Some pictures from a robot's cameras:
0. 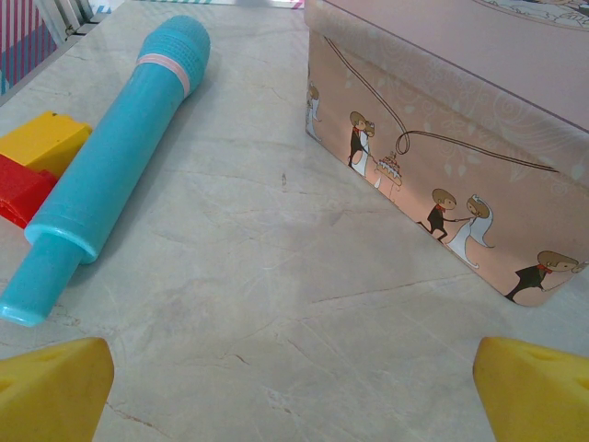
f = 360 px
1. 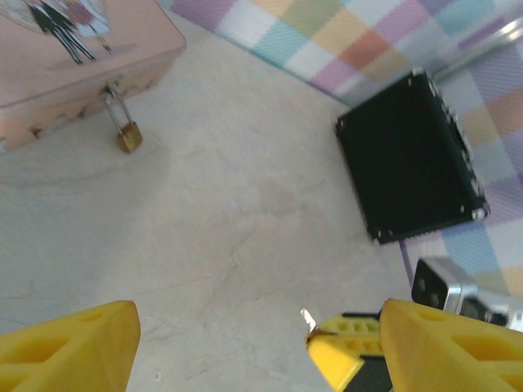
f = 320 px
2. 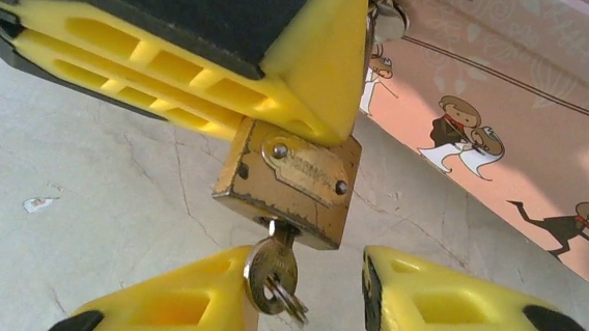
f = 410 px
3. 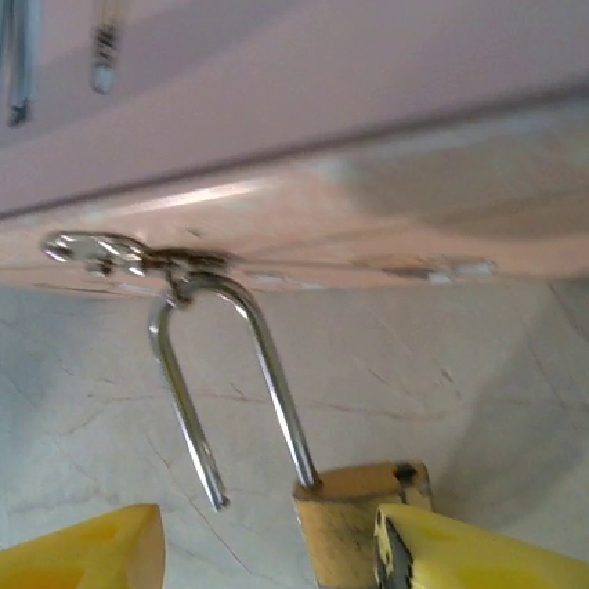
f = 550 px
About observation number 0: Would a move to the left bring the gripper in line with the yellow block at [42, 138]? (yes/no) yes
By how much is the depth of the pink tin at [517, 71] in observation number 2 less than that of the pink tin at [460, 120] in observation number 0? 3.4 centimeters
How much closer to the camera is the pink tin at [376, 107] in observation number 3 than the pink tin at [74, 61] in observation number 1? 24.3 centimeters
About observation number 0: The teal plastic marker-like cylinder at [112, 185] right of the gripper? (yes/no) no
